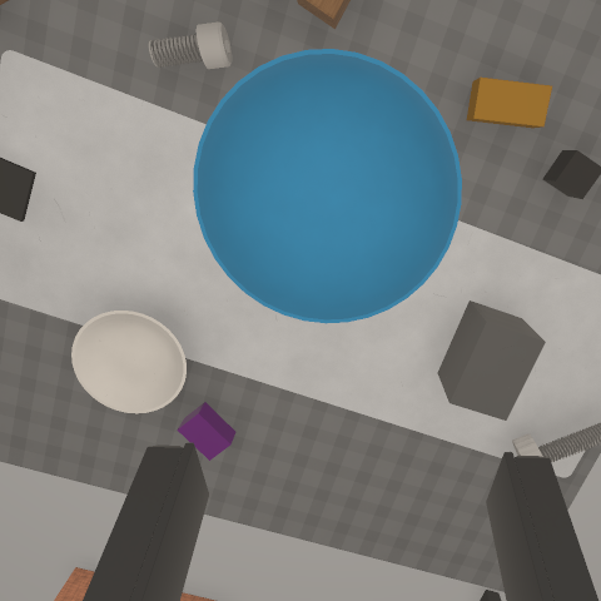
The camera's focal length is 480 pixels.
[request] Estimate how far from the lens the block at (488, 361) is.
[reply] About 40.9 centimeters
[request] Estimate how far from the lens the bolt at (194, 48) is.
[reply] About 36.6 centimeters
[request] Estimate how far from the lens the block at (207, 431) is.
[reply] About 46.7 centimeters
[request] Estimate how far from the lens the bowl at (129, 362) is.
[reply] About 46.3 centimeters
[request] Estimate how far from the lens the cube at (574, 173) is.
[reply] About 39.5 centimeters
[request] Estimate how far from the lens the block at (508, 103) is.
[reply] About 38.0 centimeters
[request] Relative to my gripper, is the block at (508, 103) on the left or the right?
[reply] Right
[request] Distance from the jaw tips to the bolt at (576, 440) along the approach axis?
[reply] About 22.3 centimeters
